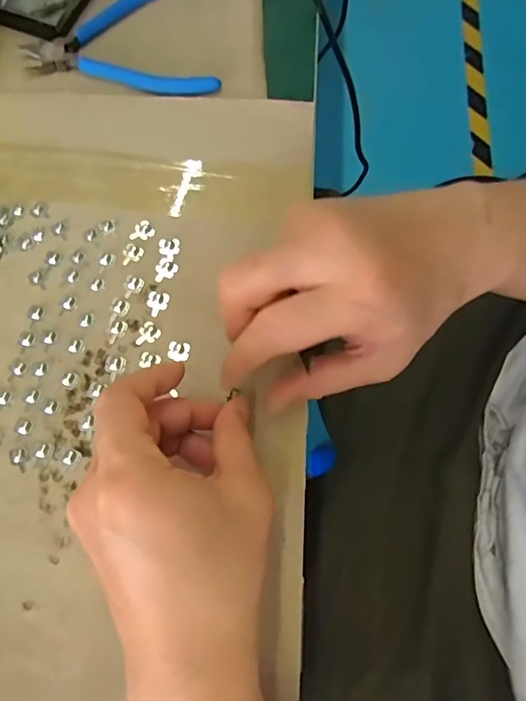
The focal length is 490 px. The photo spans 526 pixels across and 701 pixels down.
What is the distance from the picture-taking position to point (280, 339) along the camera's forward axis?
226 millimetres

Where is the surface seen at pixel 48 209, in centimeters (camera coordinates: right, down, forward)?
(-14.6, -9.6, 32.5)

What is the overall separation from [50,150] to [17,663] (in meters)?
0.320

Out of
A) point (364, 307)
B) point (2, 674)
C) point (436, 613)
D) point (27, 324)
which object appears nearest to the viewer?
point (364, 307)

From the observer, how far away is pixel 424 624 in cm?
37.7

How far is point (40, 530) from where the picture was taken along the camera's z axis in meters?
0.264

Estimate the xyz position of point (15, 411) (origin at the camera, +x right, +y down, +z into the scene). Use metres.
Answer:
(-0.149, 0.036, 0.284)

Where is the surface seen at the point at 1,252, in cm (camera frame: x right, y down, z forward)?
(-17.4, -6.5, 31.3)

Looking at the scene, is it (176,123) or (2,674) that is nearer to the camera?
(2,674)

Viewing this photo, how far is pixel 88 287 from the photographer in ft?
1.016

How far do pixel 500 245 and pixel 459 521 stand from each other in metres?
0.238

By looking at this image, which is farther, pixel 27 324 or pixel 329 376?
pixel 27 324

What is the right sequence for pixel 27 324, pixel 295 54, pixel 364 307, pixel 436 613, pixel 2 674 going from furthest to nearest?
pixel 295 54, pixel 436 613, pixel 27 324, pixel 2 674, pixel 364 307

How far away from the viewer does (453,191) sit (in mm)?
270

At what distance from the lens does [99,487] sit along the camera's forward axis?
0.607 ft

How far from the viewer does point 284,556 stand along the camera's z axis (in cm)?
27.0

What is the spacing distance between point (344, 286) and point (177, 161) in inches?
7.31

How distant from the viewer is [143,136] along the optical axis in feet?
1.140

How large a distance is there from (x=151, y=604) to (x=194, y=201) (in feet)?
0.803

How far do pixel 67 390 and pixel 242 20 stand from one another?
312 mm

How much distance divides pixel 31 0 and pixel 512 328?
482mm

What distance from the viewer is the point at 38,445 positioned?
27.8 cm

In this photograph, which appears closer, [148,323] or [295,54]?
[148,323]
